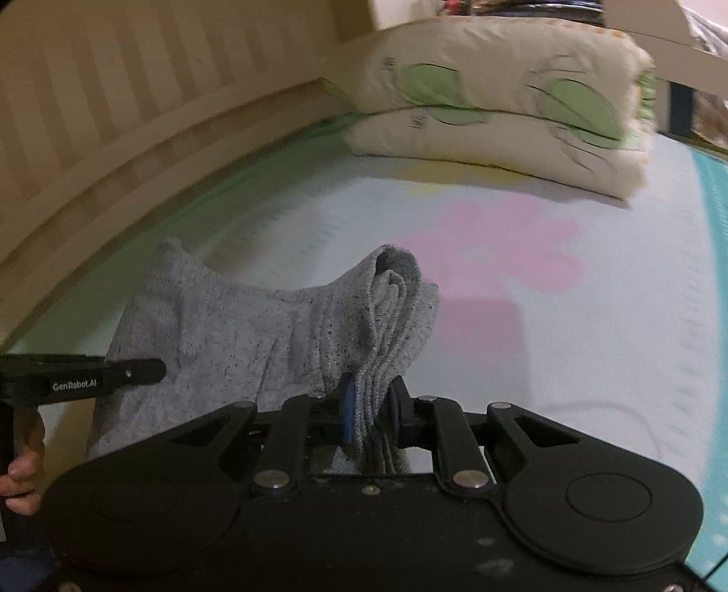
Point to the stacked pillows.
Answer:
501,114
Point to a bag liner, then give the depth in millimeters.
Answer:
not found
